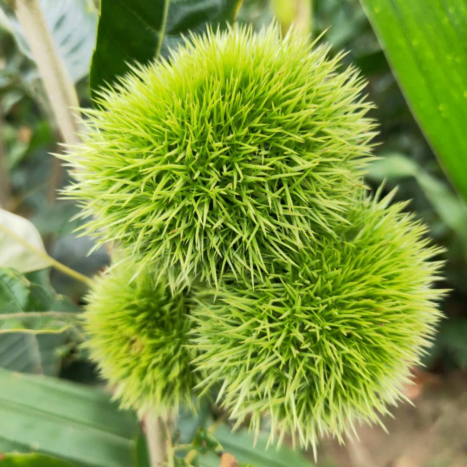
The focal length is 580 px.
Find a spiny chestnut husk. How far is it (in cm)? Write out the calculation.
Pixel: (223, 153)
Opposite edges: (81, 205), (368, 104)
Apparent size = √((368 − 81)² + (205 − 104)²) = 304 px
Real size ≈ 6.0 cm
Depth = focal length × real size ÷ apparent size = 580 × 6.0 ÷ 304 = 11.4 cm
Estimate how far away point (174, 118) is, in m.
0.110
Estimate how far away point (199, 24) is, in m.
0.138
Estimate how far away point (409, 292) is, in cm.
12.3
